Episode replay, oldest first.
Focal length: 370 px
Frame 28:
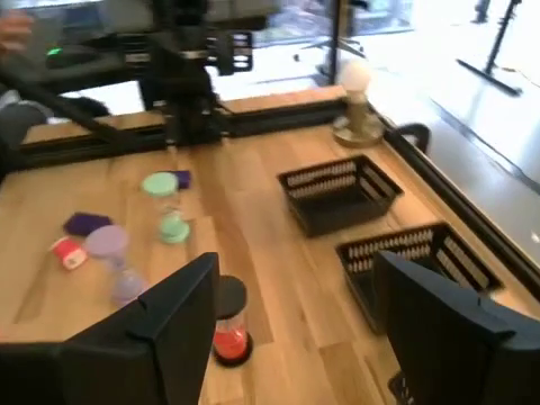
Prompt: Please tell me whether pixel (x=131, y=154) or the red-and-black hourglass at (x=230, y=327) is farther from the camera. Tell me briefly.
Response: Pixel (x=131, y=154), by depth.

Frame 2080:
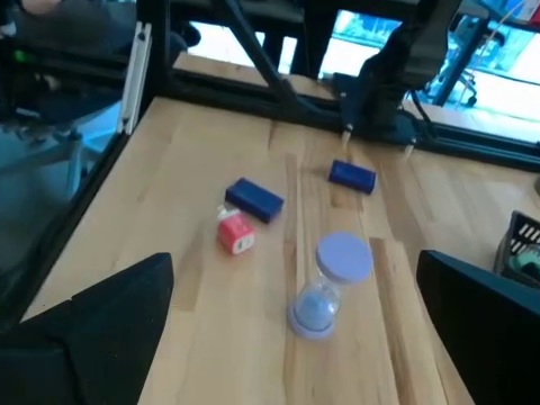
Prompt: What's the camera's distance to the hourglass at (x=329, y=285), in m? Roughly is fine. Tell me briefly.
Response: About 0.3 m.

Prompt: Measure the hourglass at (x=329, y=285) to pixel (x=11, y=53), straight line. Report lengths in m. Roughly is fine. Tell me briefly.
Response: Roughly 0.6 m in a straight line.

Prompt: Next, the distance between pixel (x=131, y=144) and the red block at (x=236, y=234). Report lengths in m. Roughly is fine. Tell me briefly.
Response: My estimate is 0.2 m.

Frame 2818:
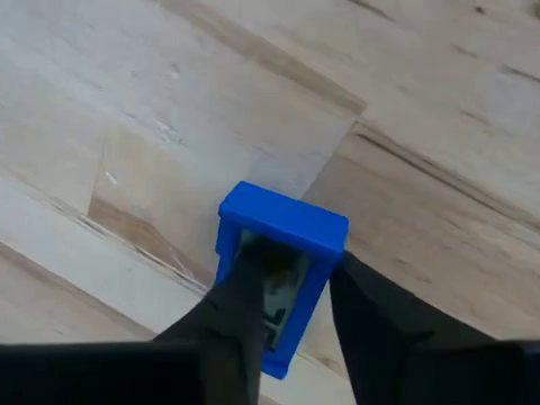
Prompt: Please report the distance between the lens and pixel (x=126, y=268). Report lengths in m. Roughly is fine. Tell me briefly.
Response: Maybe 0.1 m.

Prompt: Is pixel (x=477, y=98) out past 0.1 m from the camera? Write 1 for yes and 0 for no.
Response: 0

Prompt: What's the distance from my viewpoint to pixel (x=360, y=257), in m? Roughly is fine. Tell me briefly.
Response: 0.1 m from the camera.

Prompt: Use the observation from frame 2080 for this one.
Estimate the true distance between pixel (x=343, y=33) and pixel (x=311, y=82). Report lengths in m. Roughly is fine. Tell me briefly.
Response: It's about 3.0 m.

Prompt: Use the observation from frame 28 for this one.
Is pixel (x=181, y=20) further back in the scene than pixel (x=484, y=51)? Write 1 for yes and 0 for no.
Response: 0

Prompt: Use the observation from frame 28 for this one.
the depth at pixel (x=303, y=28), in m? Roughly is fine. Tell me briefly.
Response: It's roughly 3.3 m from the lens.

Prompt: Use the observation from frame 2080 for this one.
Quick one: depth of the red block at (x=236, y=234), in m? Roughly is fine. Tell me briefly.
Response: Roughly 0.4 m from the viewpoint.

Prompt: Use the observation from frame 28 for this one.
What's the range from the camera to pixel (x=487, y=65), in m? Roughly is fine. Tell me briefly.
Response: Somewhere near 3.0 m.

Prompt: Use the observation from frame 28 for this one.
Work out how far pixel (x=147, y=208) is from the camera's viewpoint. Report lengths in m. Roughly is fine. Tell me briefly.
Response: 0.6 m, roughly.

